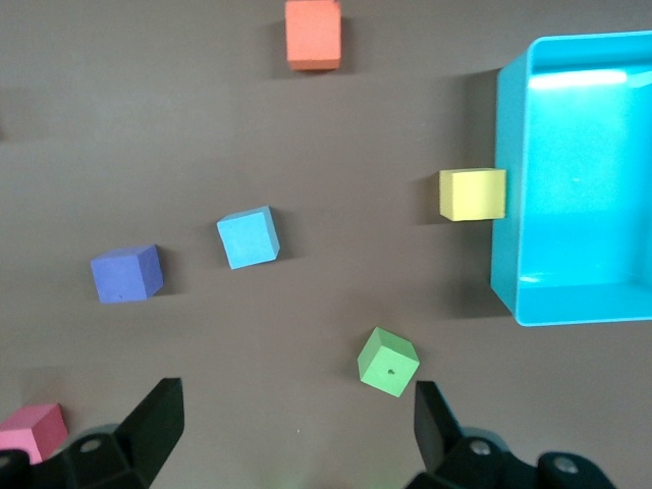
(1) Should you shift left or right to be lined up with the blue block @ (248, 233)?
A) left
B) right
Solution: A
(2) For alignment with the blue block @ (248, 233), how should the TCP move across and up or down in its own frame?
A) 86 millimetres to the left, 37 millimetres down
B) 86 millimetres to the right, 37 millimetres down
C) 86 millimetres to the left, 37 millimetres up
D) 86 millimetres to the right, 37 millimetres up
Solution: C
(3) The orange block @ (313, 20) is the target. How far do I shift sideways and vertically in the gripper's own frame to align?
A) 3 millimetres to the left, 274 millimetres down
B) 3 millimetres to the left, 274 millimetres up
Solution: B
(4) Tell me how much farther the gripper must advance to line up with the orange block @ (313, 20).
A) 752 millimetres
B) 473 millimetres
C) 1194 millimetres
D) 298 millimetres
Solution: D
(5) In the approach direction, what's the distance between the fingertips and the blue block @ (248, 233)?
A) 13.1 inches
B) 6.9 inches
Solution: A
